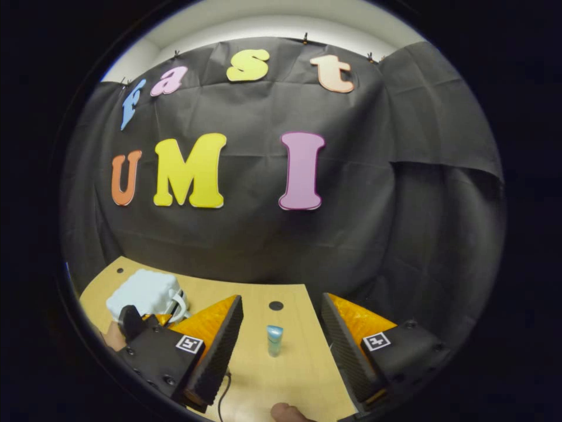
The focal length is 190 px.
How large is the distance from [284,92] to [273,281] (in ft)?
3.08

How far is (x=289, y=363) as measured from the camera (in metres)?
0.37

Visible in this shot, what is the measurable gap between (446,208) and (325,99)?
27.76 inches

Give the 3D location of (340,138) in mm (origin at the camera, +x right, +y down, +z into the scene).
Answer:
(244, -349, 726)

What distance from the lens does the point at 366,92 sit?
27.73 inches

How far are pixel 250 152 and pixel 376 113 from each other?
646 millimetres

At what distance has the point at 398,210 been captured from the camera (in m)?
0.79

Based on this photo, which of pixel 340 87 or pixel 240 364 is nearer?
pixel 240 364

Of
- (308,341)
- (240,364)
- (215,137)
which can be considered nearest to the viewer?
(240,364)

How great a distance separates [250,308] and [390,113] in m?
1.18

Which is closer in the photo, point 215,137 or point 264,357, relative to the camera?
point 264,357

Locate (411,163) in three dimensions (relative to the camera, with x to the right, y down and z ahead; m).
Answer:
(0.582, -0.257, 0.704)

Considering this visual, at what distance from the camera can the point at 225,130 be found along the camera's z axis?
0.69 metres

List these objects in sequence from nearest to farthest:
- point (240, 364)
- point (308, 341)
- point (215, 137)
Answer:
point (240, 364) < point (308, 341) < point (215, 137)

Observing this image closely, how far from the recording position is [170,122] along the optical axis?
68.0 centimetres

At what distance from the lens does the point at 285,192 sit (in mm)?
737

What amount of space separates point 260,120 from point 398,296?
1070mm

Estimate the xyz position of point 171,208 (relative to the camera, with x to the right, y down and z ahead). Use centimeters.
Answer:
(-46.6, -2.4, 72.7)

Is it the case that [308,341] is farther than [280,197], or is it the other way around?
[280,197]

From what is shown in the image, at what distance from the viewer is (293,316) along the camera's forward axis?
0.60 m

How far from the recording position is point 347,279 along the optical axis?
0.83 meters

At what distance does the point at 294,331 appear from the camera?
51.6 centimetres

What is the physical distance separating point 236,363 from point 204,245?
0.55 meters
